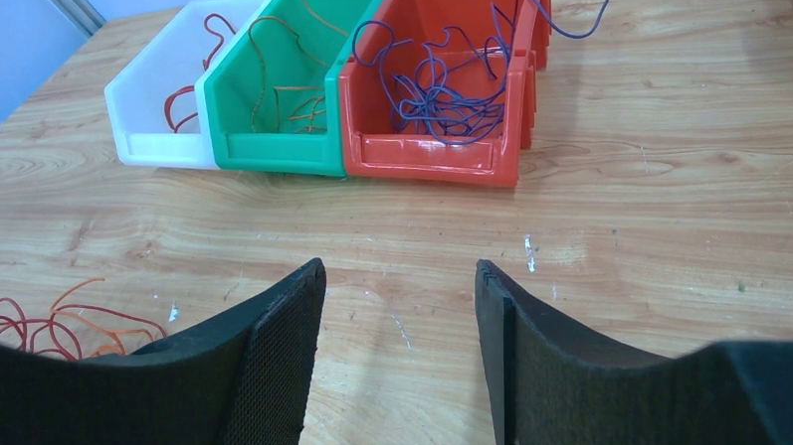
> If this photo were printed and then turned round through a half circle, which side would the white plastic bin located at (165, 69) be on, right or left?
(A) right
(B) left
(A)
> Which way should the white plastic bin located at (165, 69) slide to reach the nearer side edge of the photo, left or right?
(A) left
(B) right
(A)
